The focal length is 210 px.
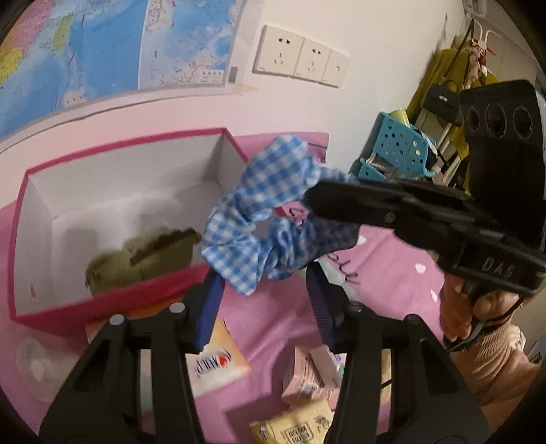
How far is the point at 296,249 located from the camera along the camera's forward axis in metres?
0.116

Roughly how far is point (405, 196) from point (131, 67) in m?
0.297

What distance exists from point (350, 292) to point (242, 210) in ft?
0.799

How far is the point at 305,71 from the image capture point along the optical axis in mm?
329

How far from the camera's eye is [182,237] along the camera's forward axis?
0.187 metres

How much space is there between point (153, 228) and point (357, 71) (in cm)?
56.0

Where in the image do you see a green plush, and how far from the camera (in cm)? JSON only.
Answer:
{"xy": [143, 260], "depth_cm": 16.6}

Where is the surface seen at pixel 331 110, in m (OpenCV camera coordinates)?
(0.169, -0.264, 0.467)

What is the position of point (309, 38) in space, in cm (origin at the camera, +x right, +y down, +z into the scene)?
(7.9, -31.7, 27.1)

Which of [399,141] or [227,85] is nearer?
[227,85]

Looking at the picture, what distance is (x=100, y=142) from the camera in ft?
0.694

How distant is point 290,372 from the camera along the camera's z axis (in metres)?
0.165

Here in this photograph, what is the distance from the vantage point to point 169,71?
0.207 metres

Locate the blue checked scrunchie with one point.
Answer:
[262, 216]

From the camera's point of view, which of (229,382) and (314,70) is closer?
(229,382)

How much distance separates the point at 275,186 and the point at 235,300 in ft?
0.587

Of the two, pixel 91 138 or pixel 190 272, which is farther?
pixel 91 138

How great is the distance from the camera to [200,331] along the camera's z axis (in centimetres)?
6.5

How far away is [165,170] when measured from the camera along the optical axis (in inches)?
10.29
